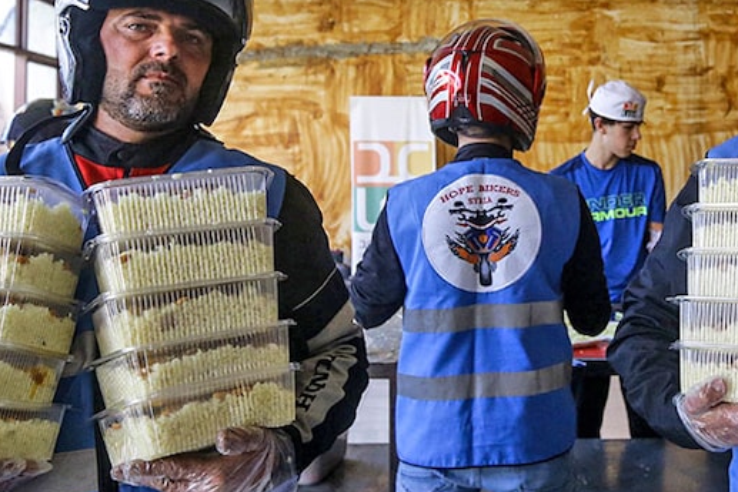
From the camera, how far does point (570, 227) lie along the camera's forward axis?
70.3 inches

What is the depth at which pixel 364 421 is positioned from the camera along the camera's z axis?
475 centimetres

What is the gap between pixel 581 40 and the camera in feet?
23.4

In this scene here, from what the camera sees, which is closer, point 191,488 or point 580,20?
point 191,488

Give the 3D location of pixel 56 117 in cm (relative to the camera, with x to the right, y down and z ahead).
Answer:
(-46, -19, 125)

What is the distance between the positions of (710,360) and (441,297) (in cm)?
78

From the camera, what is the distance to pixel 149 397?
0.93 m

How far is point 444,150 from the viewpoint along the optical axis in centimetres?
711

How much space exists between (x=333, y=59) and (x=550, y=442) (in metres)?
6.04

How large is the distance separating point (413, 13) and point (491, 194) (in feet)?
19.2

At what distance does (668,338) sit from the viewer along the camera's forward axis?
124 cm

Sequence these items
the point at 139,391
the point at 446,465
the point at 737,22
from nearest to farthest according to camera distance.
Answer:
the point at 139,391 < the point at 446,465 < the point at 737,22

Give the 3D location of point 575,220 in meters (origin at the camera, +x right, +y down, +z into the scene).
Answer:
(0.48, -0.06, 1.79)

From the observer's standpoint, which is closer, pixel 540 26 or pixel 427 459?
pixel 427 459

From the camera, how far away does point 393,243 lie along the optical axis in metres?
1.83

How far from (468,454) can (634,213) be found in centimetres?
210

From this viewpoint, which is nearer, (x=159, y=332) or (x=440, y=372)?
(x=159, y=332)

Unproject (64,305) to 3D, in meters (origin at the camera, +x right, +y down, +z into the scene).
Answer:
(-0.36, 0.07, 0.99)

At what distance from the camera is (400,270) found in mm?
1847

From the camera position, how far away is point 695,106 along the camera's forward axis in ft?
23.2

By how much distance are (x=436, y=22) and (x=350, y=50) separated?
0.81 metres

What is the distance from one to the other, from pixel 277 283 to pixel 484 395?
2.52 feet

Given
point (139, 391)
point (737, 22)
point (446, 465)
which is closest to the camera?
point (139, 391)
